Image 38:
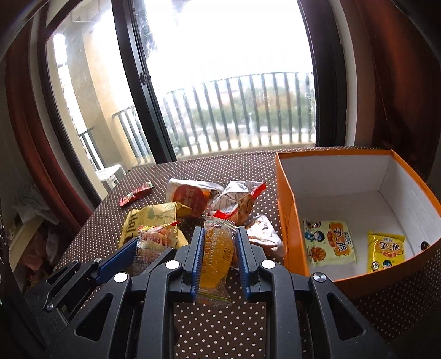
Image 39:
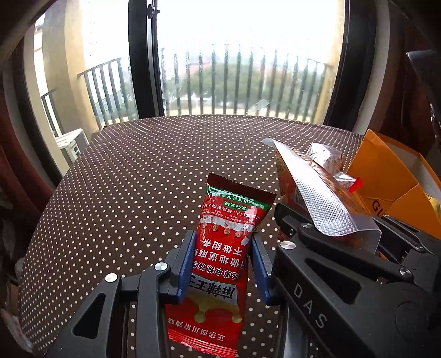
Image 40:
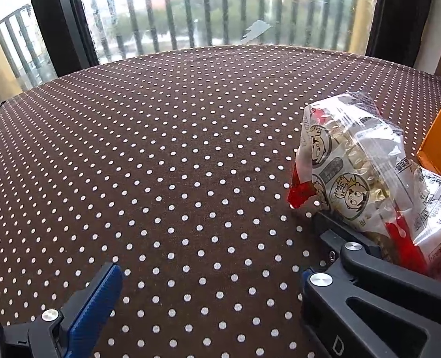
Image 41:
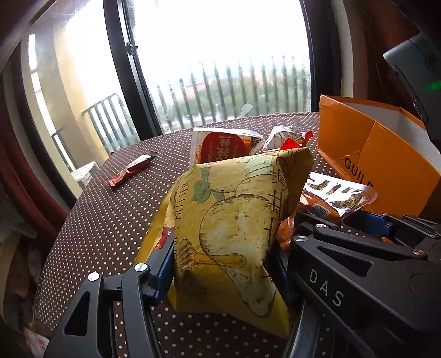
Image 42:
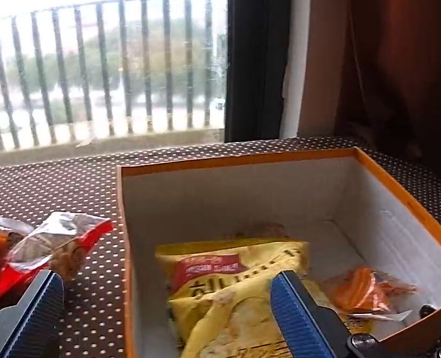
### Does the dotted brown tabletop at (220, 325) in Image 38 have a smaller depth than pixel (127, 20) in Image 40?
yes

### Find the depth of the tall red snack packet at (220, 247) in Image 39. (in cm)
10.5 centimeters

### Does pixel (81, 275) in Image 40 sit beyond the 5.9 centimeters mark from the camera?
yes

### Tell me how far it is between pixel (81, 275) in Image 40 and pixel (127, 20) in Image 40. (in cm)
55.4 centimeters

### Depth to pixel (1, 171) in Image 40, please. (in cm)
22.5 centimeters

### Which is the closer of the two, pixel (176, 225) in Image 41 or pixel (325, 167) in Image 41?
pixel (176, 225) in Image 41

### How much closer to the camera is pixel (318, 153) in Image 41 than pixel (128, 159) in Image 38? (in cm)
225.3 centimeters

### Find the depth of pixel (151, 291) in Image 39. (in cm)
5.9 centimeters

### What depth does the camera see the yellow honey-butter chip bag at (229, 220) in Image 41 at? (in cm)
8.2 centimeters

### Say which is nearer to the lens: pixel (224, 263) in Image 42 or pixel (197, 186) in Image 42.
pixel (224, 263) in Image 42

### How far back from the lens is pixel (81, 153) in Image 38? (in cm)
105.1 centimeters

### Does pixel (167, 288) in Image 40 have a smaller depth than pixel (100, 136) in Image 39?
yes

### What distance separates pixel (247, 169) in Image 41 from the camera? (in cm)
9.7 centimeters

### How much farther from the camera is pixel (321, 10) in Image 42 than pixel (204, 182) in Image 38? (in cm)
21.8 centimeters

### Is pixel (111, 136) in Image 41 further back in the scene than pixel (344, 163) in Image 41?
yes

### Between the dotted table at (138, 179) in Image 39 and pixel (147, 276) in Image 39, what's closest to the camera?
pixel (147, 276) in Image 39

